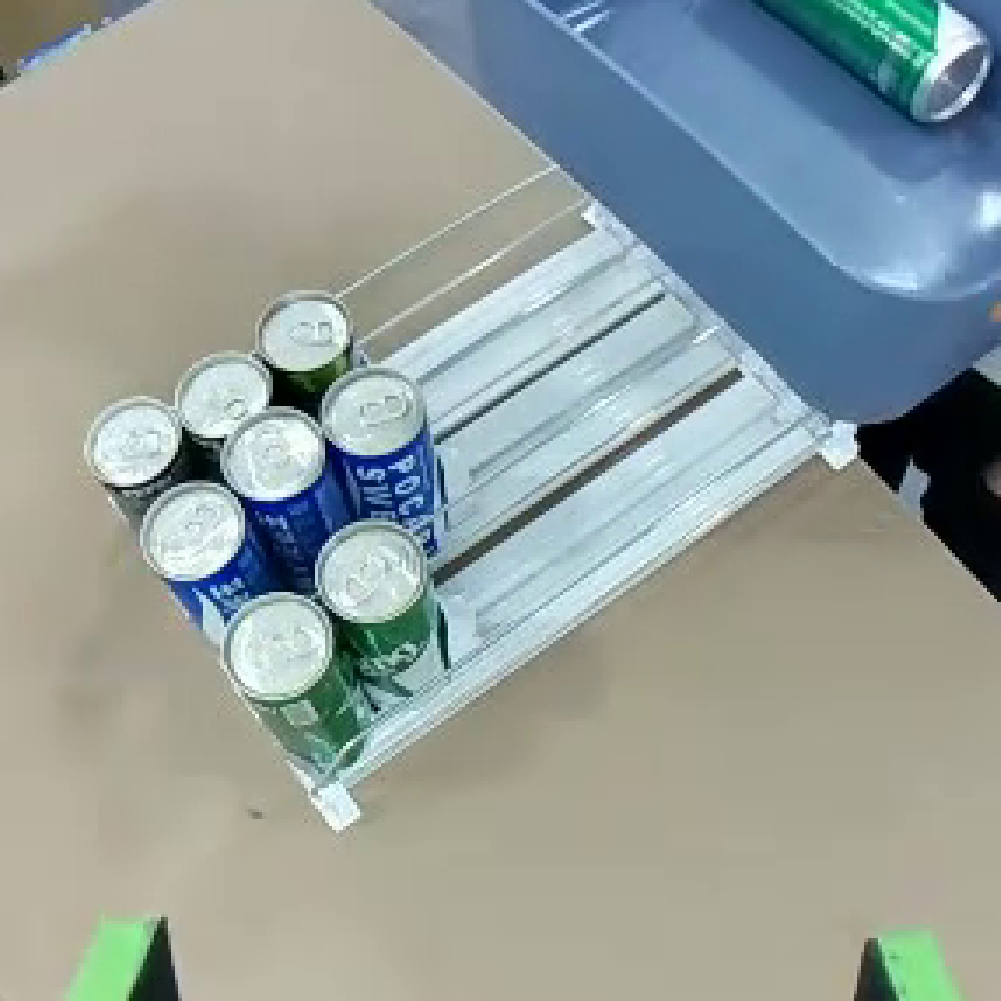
Width-wise, the green can at pixel (376, 589) comes in at 1.8 inches.
From the lens, the green can at pixel (376, 589) is about 22.4 inches away.
